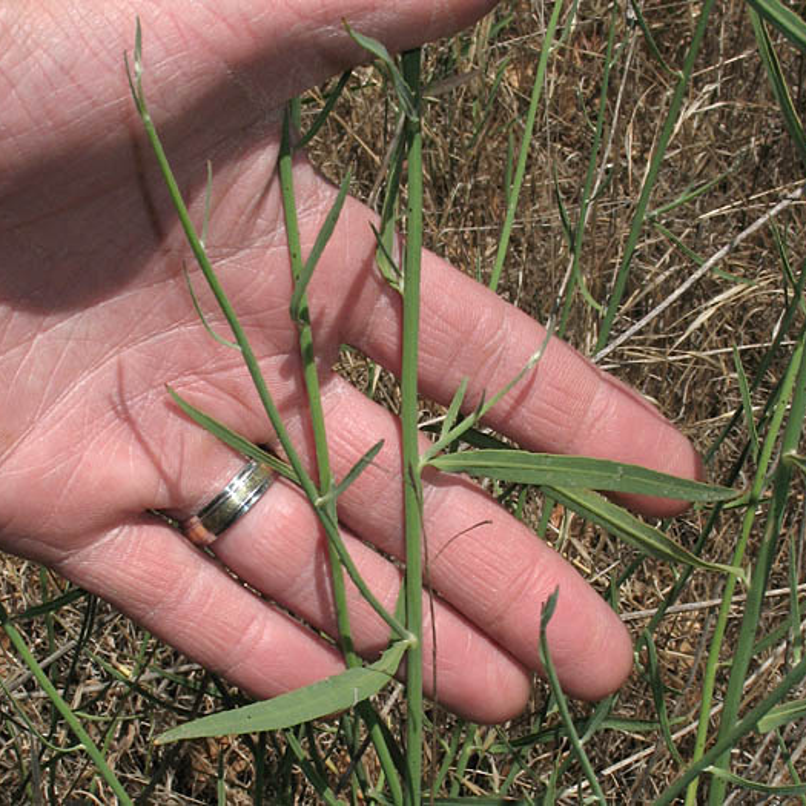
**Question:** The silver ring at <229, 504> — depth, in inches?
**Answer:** Approximately 13.8 in.

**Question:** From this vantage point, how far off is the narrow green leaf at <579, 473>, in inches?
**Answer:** Maybe 11.0 in.

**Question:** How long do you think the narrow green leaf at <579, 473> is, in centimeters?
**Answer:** I make the narrow green leaf at <579, 473> about 5.0 cm.

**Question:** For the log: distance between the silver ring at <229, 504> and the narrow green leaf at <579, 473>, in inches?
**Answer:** Roughly 3.9 in.

